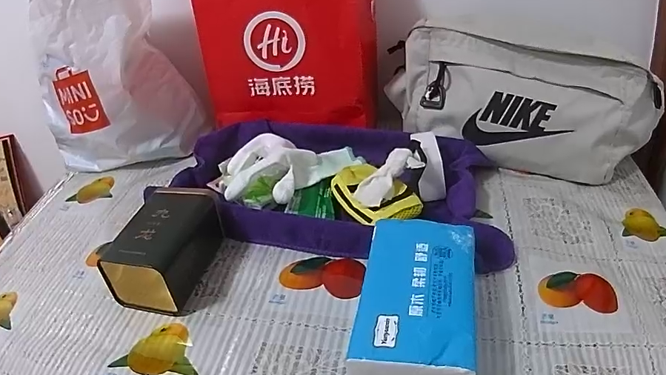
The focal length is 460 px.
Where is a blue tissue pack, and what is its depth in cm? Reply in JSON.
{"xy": [417, 305], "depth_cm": 32.2}
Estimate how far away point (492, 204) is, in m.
0.511
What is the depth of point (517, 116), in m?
0.523
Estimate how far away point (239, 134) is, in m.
0.621
